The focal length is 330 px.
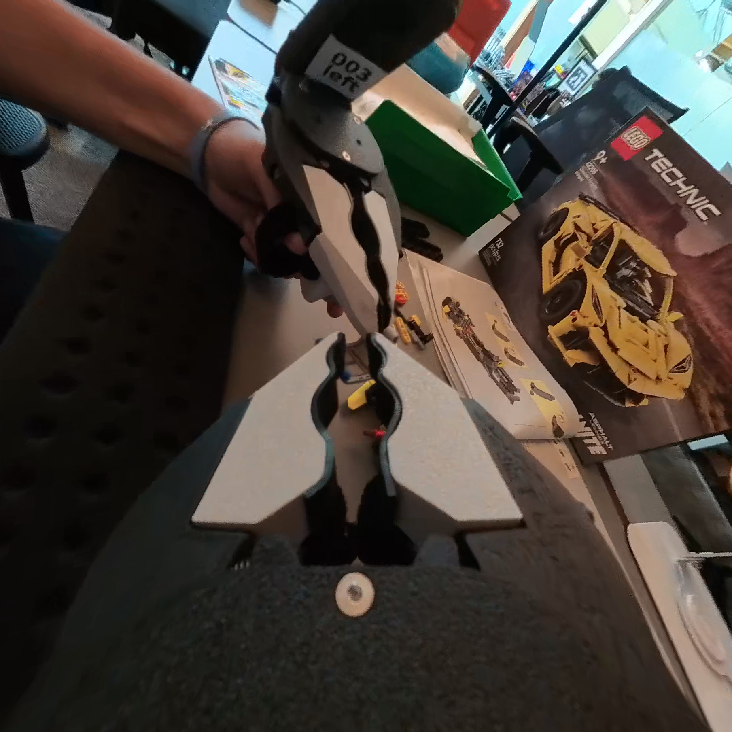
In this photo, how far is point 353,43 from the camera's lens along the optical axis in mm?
170

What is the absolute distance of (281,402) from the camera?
9.3 centimetres

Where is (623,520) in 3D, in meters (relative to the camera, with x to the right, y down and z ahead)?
(0.329, 0.199, 0.421)

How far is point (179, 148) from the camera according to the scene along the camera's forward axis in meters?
0.23

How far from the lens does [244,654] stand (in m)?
0.04

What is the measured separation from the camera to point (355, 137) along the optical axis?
0.20m

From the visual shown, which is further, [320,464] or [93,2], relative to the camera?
[93,2]

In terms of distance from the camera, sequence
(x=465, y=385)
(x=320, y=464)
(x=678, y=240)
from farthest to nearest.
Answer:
(x=678, y=240), (x=465, y=385), (x=320, y=464)

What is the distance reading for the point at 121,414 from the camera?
0.16 m

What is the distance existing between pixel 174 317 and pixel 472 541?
0.20 m

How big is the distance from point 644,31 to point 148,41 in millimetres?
6174

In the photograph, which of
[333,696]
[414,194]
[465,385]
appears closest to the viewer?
[333,696]

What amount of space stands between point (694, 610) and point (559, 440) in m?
0.24

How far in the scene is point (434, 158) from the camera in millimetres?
453

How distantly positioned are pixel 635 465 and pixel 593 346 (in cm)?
24.7

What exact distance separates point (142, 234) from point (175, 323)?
0.227 feet

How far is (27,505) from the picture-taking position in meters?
0.13

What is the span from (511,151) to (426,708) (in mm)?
1761

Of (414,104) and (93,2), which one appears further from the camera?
(93,2)

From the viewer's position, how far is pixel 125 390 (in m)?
0.16

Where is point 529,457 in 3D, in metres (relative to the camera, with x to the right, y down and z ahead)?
(0.038, 0.022, 0.077)

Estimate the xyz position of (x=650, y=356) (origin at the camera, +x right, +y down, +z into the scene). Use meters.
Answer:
(0.333, -0.010, 0.388)

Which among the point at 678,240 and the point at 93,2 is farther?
the point at 93,2
